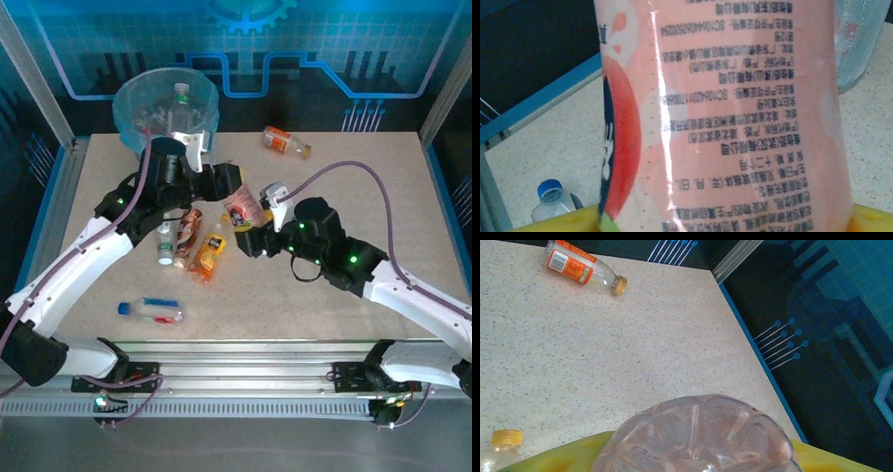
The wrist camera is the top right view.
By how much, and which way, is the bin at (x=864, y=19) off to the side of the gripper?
18.2 centimeters right or so.

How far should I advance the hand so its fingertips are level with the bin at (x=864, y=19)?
Roughly 30.6 centimeters ahead of the tips.

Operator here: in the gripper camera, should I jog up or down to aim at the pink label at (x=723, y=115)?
Move up in the image.

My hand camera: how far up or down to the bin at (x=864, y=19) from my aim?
1.6 centimeters up in the tool frame.

